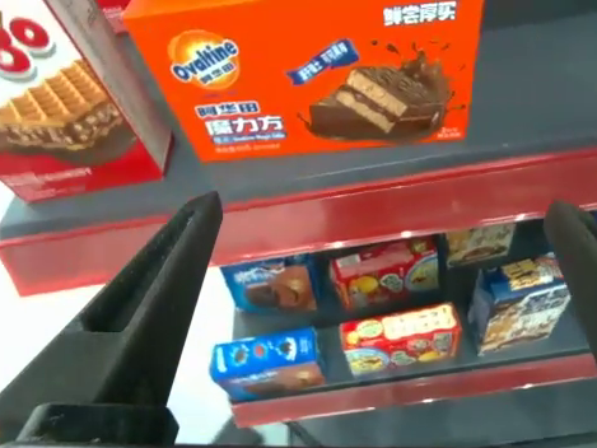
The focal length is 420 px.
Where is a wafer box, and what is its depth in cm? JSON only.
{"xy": [51, 116], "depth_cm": 20.2}
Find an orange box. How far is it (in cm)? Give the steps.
Position in the image: (292, 77)
Edges: (157, 80), (472, 80)
Size in the image = 472 - 157 = 315 px
Actual size: about 15.0 cm
Depth = focal length * actual size / size in the image = 420 * 15.0 / 315 = 20.0 cm
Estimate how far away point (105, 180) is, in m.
0.241
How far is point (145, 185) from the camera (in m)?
0.245
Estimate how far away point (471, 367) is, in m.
0.549
